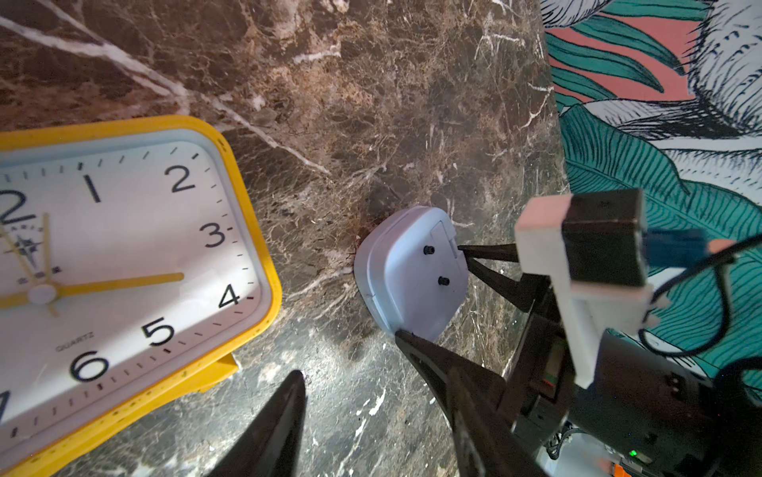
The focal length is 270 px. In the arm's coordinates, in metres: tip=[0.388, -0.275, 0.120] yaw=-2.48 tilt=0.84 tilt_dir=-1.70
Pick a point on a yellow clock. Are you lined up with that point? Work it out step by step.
Yellow clock: pixel (141, 285)
Going straight down, the gripper lands at: (277, 325)
Offset right in the image ≈ -0.067 m
Offset up in the image ≈ 0.031 m
Image right, in the arm's axes = (cos(yaw), sin(yaw)) = (cos(-2.48), sin(-2.48)) = (-0.789, -0.614)
Image up, in the arm's axes = (-sin(yaw), cos(yaw)) = (0.614, -0.789)
Move = offset right * image right + offset up * image up = -0.067 * (-0.789, -0.614) + 0.031 * (0.614, -0.789) = (0.072, 0.017) m
New position = tip + move = (0.388, -0.275) + (0.072, 0.017) = (0.460, -0.258) m
Length of the move = sqrt(0.072^2 + 0.017^2) = 0.074 m
Lined up (within 0.02 m)? 0.074 >= 0.02, so no
